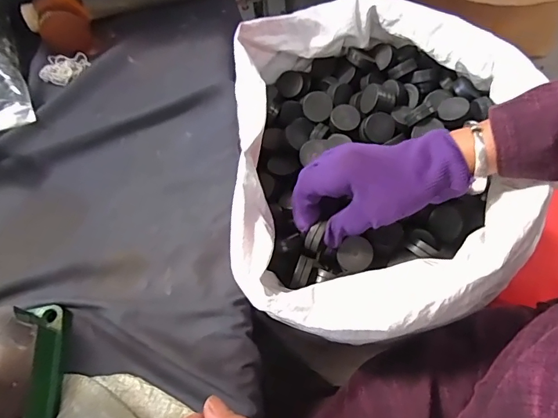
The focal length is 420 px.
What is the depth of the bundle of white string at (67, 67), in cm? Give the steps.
Edges: (39, 71), (89, 66)
True span ≈ 5.9 cm
Span in pixels = √((89 - 39)² + (71 - 66)²) = 50 px
Depth = focal length · true span / span in pixels = 420 · 5.9 / 50 = 49.6 cm
